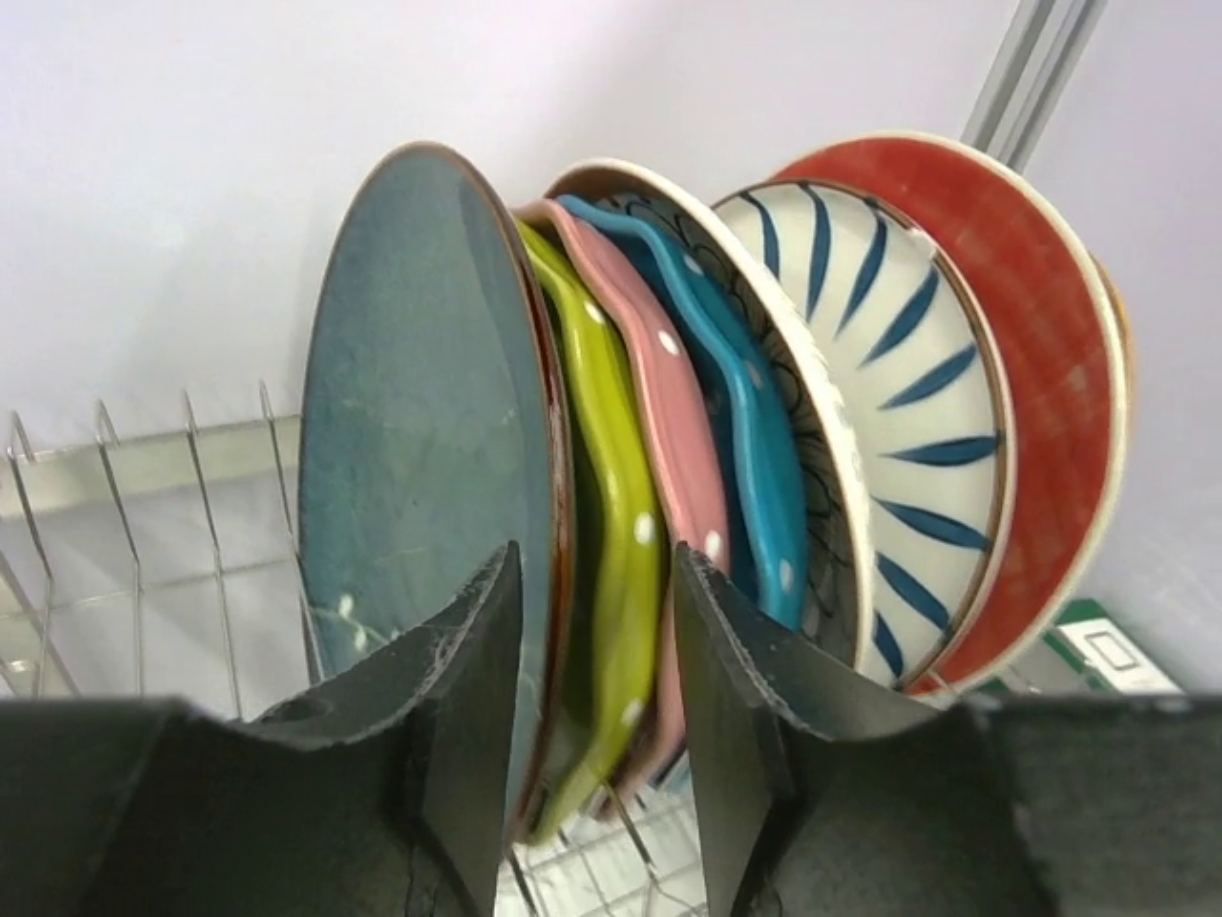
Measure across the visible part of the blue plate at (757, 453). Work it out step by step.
Physical size: about 10.8 cm
Edges: (633, 218), (803, 588)
Size in pixels = sqrt((803 - 633)^2 + (588 - 218)^2) = 407 px
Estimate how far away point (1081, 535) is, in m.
0.219
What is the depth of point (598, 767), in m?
0.180
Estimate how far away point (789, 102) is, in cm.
36.2
